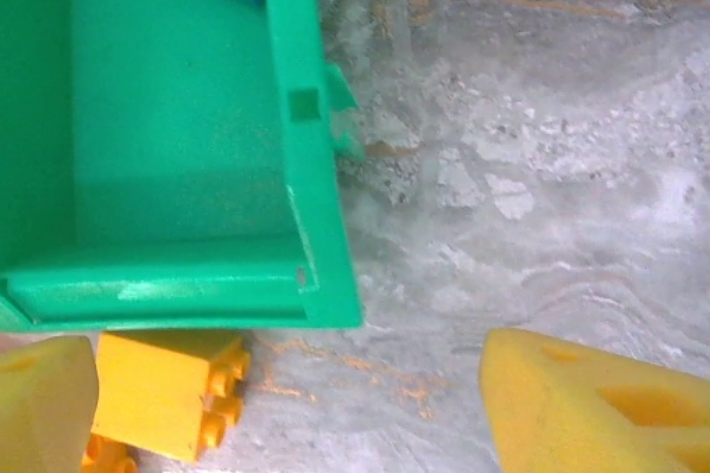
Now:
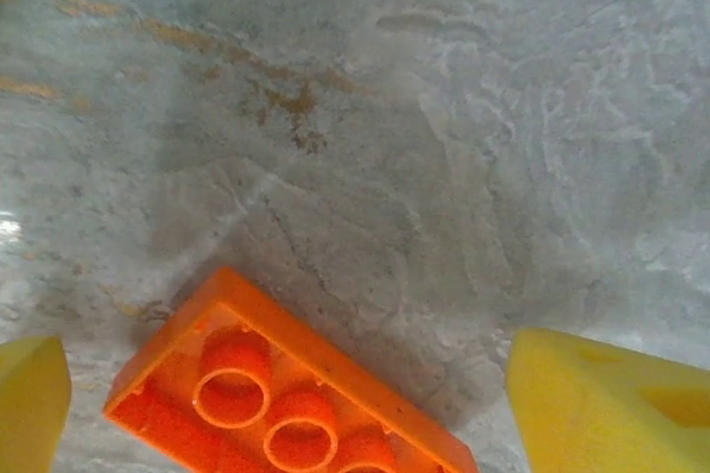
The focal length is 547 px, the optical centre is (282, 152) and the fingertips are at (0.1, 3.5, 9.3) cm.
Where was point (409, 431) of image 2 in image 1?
out of view
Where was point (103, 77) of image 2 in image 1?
[323, 384]
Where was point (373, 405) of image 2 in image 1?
out of view
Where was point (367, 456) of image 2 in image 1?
out of view
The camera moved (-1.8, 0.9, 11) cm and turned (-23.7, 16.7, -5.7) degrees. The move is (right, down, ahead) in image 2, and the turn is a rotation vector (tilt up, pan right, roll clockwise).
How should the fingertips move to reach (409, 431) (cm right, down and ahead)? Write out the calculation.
Match in image 1: out of view, so can't triangulate
Depth by eye ≈ 10.0 cm
Right of the camera = (x − centre x) × depth ÷ focal length = (409 − 282) × 10.0 ÷ 547 = 2.3 cm
Down from the camera = (y − centre y) × depth ÷ focal length = (431 − 152) × 10.0 ÷ 547 = 5.1 cm
From the fingertips = (right, down, depth) − fingertips = (2.3, 5.1, 10.0) − (0.1, 3.5, 9.3) = (2.2, 1.6, 0.7) cm
Between the fingers? maybe
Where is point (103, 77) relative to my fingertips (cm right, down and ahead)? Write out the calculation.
Match in image 1: (323, 384)
Lens distortion: small
Without the rotation = (323, 384) rotated by (23.7, -16.7, 5.7) degrees = (152, 141)
Shift in y = 141 − 77 = 64 px
Pixels from centre = 141 − 152 = -11 px
Depth = (focal length × move down − pixels from centre × move ahead) ÷ shift = (547 × 0.9 − (-11) × 11) ÷ 64 = (492.3 − (-121)) ÷ 64 = 613.3 ÷ 64 = 9.6 cm
Right of the camera = (x − centre x) × depth ÷ focal length = (103 − 282) × 9.6 ÷ 547 = -3.1 cm
Down from the camera = (y − centre y) × depth ÷ focal length = (77 − 152) × 9.6 ÷ 547 = -1.3 cm
From the fingertips = (right, down, depth) − fingertips = (-3.1, -1.3, 9.6) − (0.1, 3.5, 9.3) = (-3.2, -4.8, 0.3) cm
Between the fingers? no
